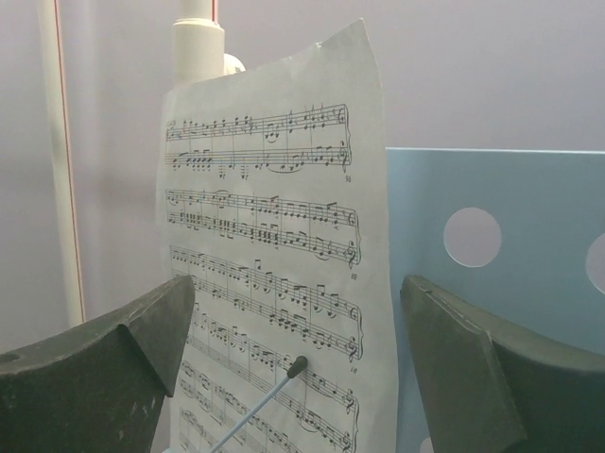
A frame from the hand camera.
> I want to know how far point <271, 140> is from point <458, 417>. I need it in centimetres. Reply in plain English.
The real-world distance between point <271, 140> and point <458, 417> is approximately 13.9 cm.
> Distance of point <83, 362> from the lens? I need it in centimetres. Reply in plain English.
Measured from the camera, point <83, 362> is 7.4 cm away.
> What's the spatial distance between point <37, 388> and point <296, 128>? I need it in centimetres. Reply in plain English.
The 3D distance between point <37, 388> and point <296, 128> comes to 14.0 cm.
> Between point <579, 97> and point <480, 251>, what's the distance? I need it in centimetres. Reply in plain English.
The Euclidean distance from point <579, 97> to point <480, 251> measures 34.9 cm.
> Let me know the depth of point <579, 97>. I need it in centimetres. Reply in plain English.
Point <579, 97> is at a depth of 38.1 cm.
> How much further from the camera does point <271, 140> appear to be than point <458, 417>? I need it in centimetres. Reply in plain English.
Relative to point <458, 417>, point <271, 140> is further back by 9.7 cm.
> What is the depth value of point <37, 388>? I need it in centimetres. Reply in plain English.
Measured from the camera, point <37, 388> is 6.0 cm away.
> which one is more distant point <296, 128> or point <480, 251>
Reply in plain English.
Comparing how far point <296, 128> and point <480, 251> are from the camera, the farther is point <296, 128>.
